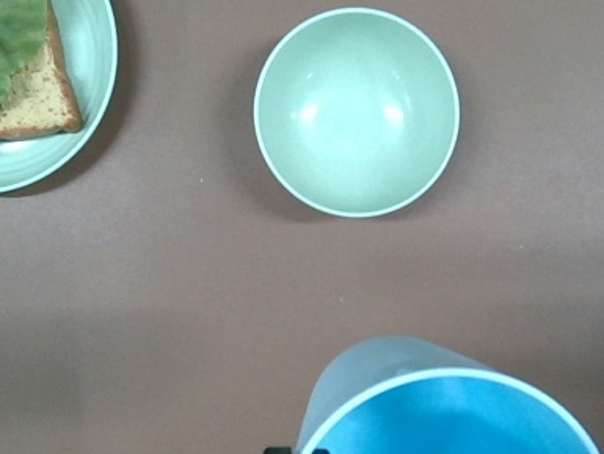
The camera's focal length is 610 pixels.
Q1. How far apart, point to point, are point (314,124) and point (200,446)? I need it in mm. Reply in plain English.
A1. I get 257 mm.

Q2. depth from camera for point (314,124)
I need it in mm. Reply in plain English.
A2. Close to 447 mm.

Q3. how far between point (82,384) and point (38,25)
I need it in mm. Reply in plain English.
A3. About 253 mm apart.

